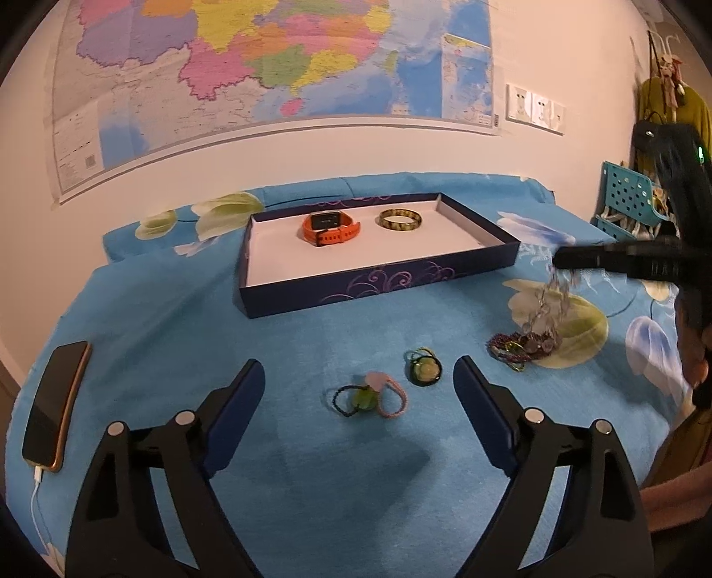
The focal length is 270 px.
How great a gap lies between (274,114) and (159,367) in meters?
0.387

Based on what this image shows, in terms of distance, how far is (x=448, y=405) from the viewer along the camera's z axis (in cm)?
15.4

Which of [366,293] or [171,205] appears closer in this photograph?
[366,293]

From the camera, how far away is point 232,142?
360mm

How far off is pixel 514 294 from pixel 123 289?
46.2cm

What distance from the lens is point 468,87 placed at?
403 millimetres

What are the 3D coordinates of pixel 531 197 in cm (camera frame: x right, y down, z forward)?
(42.6, -22.2, 55.1)

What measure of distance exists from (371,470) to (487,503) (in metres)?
0.067

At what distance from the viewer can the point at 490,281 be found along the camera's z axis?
0.262m

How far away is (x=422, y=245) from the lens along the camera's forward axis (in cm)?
32.6

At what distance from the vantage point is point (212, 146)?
1.157ft

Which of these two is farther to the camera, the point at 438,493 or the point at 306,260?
the point at 306,260

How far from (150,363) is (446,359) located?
0.236m

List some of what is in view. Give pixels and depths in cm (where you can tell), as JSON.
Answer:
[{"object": "clear-link chain", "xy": [549, 306]}, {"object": "hair ties", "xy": [369, 398]}, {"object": "box", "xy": [378, 279], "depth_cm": 23.9}, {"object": "blue cloth", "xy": [311, 466], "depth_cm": 12.3}]

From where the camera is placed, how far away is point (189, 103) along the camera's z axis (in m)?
0.297

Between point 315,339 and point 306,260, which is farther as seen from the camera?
point 306,260

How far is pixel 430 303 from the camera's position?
0.237 m

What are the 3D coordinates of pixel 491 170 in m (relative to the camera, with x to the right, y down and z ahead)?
(0.299, -0.263, 0.521)
